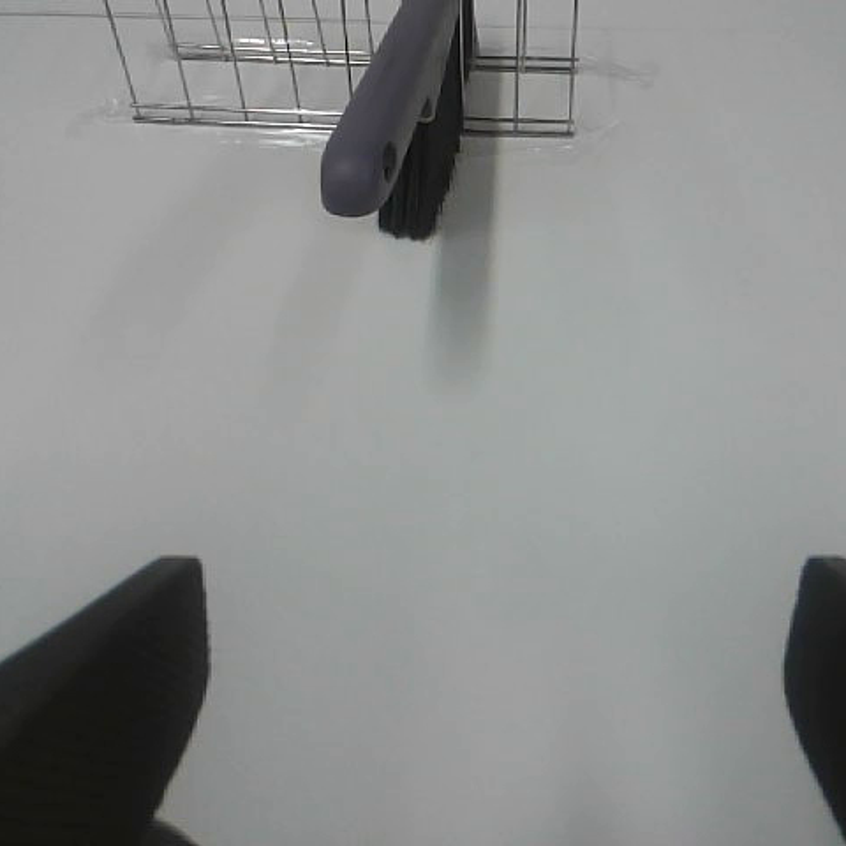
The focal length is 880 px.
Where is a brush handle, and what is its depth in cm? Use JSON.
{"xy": [399, 89], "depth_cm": 39.8}
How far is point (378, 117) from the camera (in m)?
0.374
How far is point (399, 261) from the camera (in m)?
0.508
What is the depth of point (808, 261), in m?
0.514
